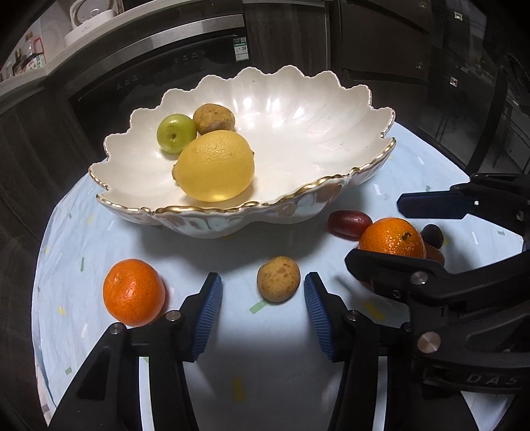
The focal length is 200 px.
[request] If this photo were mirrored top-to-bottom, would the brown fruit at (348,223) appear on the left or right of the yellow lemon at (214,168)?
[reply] right
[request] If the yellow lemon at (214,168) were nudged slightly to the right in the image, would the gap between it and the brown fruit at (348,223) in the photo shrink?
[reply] yes
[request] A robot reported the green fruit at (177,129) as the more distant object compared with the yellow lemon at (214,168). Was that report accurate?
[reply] yes
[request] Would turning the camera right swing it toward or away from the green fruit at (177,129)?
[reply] away from
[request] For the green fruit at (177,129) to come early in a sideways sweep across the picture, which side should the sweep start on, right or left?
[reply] left
